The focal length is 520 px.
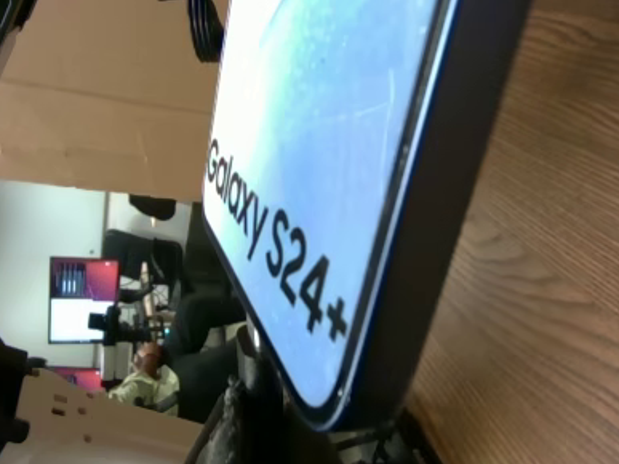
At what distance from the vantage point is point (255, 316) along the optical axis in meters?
0.071

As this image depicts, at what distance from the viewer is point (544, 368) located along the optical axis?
1.208 feet

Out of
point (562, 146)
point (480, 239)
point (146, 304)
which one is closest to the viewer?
point (562, 146)

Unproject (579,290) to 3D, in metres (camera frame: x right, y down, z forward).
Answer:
(0.175, 0.038, 0.347)

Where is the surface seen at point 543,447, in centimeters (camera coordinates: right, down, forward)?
(16.0, 14.8, 36.5)

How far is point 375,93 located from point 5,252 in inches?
157.59

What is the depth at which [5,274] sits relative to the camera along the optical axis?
347.0 centimetres

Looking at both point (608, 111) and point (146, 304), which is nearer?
point (608, 111)

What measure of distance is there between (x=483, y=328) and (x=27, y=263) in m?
3.721

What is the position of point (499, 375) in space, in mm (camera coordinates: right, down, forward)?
(146, 110, 407)

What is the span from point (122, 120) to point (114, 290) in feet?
9.780

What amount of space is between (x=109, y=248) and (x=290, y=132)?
3.800 meters

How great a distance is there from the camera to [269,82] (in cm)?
7.5

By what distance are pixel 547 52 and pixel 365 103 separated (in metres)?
0.392

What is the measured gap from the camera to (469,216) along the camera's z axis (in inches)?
17.72

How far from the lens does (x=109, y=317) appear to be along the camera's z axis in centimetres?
336.8

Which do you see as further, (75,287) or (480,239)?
(75,287)

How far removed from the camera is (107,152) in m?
0.813

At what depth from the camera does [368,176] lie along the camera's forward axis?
47 millimetres

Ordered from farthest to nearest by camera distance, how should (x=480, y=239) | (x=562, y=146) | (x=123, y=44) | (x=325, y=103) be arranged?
1. (x=123, y=44)
2. (x=480, y=239)
3. (x=562, y=146)
4. (x=325, y=103)

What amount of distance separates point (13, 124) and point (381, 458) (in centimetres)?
70.6

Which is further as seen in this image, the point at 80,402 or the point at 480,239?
the point at 480,239

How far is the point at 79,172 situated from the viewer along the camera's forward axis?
80.9 cm
